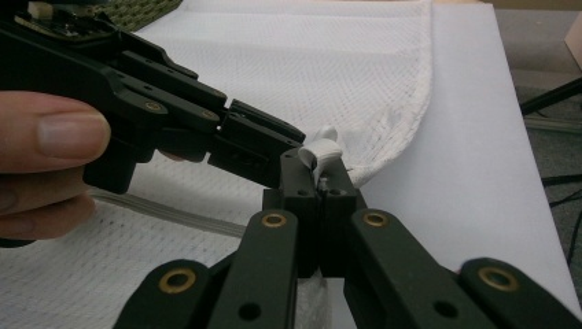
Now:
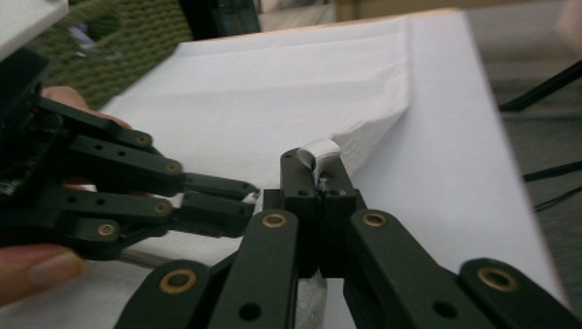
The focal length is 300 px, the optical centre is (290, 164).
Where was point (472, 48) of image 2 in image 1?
[500, 42]
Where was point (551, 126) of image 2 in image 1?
[545, 137]
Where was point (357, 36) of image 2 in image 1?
[378, 13]
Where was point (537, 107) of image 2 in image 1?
[535, 117]
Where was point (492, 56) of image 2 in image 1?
hidden
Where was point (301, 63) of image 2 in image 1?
[315, 34]
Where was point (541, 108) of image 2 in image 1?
[539, 119]
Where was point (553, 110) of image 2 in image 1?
[550, 122]
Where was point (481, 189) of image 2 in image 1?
[500, 189]
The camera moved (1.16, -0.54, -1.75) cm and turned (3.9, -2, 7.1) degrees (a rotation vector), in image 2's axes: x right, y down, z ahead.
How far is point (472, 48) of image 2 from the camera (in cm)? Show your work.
In image 1: (500, 42)
Lens distortion: small
Without the rotation = (500, 42) rotated by (-3.9, 2, -7.1) degrees = (494, 37)
Shift in x = 494 - 472 = 22 px
Pixels from centre = 494 - 290 = 204 px
Depth = (focal length * move right - pixels from centre * move ahead) / shift = (300 * 1.16 - 204 * (-1.75)) / 22 = (348 - (-357)) / 22 = 705 / 22 = 32.0 cm
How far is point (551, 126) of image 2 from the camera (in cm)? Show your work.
In image 1: (545, 137)
Lens distortion: small
Without the rotation = (545, 137) rotated by (-3.9, 2, -7.1) degrees = (557, 124)
Shift in x = 557 - 551 = 6 px, too small to triangulate
Depth: about 115.3 cm
